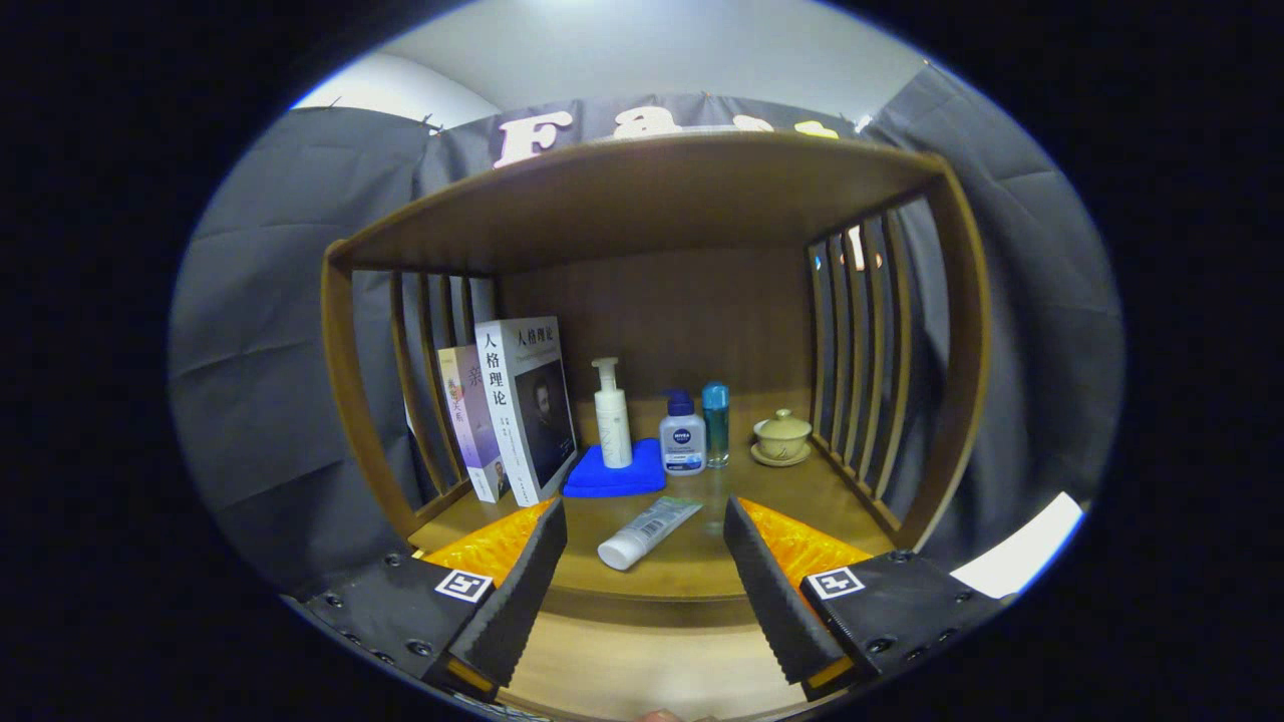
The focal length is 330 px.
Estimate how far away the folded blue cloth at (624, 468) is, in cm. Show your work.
Actual span ≈ 12.7 cm
Edges: (568, 476), (660, 464)
Apparent span = √((660 − 568)² + (476 − 464)²) = 93 px
Depth = focal length × actual span ÷ apparent span = 330 × 12.7 ÷ 93 = 45.1 cm
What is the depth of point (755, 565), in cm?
9.3
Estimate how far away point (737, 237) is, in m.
0.42
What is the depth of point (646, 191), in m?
0.24
